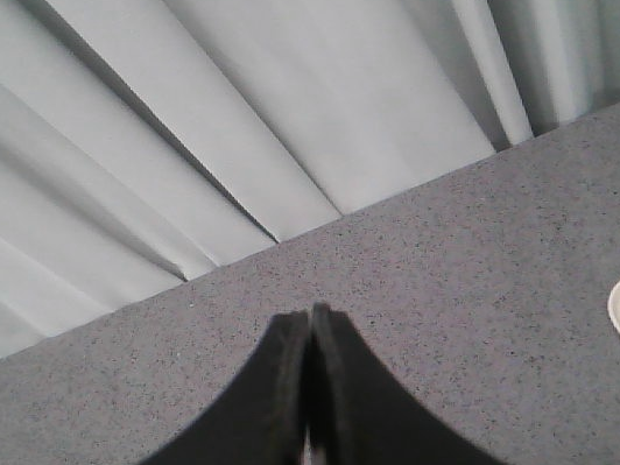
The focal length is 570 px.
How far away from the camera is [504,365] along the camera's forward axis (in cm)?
49.3

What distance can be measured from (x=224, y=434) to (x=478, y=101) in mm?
596

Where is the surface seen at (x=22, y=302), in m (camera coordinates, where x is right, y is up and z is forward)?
(-0.379, -0.092, 0.761)

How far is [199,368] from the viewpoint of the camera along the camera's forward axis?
25.66 inches

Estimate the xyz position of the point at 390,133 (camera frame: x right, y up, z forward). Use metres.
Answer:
(0.088, 0.107, 0.615)

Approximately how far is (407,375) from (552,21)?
363mm

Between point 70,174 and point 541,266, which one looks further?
point 70,174

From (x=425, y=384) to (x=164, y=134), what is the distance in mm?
358

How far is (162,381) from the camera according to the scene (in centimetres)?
66.8

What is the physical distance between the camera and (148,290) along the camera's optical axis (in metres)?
0.763

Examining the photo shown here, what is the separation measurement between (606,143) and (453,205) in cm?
16.2

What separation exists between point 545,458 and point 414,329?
16.1cm

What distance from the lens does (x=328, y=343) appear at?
10.5 centimetres

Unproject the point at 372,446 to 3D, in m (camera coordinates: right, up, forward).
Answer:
(0.008, -0.026, 0.070)

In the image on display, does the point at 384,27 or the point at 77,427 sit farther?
the point at 77,427

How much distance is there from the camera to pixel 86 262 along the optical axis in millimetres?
709

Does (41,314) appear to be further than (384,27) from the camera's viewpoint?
Yes

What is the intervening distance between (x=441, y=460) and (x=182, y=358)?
64.1 cm

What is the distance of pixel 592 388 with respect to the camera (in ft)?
1.474

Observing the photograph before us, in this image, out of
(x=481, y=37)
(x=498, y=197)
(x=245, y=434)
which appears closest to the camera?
(x=245, y=434)

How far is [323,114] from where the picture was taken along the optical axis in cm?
60.0

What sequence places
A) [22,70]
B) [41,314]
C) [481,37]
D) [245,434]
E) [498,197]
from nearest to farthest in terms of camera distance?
[245,434], [22,70], [481,37], [498,197], [41,314]

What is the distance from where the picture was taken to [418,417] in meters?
0.078
